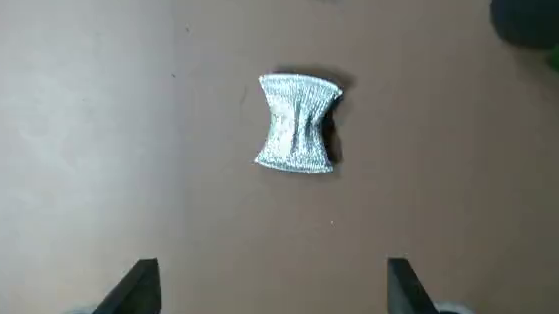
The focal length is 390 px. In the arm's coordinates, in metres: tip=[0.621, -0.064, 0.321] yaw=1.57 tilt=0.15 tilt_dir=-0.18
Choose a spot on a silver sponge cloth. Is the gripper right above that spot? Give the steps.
Silver sponge cloth: at (297, 125)
Spot straight below the gripper: (298, 108)
Error right in the picture: about -0.001 m
Error up in the picture: about -0.020 m
Picture right, in the arm's axes = (cos(yaw), sin(yaw)) = (cos(1.57), sin(1.57)) = (0.001, 1.000)
Picture up, in the arm's axes = (-sin(yaw), cos(yaw)) = (-1.000, 0.001)
Move = error right * picture right + error up * picture up = -0.001 * (0.001, 1.000) + (-0.020) * (-1.000, 0.001) = (0.020, -0.001) m
Goal = tip + move = (0.621, -0.064) + (0.020, -0.001) = (0.641, -0.065) m
Length of the move = sqrt(0.020^2 + (-0.001)^2) = 0.02002 m
Lined up (within 0.02 m)? 0.02002 >= 0.02, so no
